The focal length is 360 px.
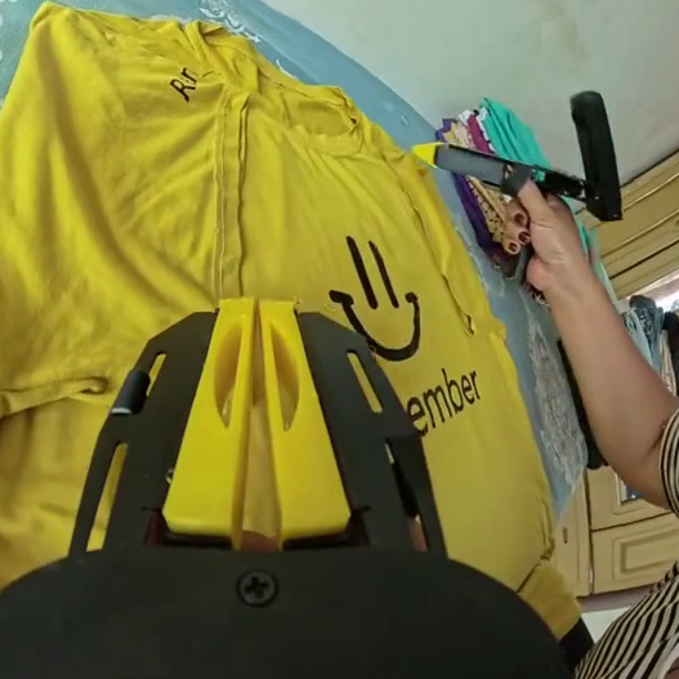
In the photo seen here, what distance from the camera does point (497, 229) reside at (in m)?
0.831

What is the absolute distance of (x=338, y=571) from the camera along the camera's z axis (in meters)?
0.053

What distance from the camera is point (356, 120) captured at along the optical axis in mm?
542

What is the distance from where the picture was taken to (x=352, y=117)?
54.0cm

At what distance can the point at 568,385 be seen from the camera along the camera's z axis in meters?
1.140

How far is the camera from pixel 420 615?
0.049 metres

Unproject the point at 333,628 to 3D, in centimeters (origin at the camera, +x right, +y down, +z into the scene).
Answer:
(0.1, 4.4, 4.6)

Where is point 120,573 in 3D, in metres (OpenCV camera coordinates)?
(-0.033, 0.039, 0.044)

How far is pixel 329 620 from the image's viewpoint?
0.153 feet

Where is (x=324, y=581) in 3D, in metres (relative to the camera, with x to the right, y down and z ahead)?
(-0.001, 0.039, 0.051)

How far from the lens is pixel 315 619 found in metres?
0.046

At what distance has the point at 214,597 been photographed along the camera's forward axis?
0.046m
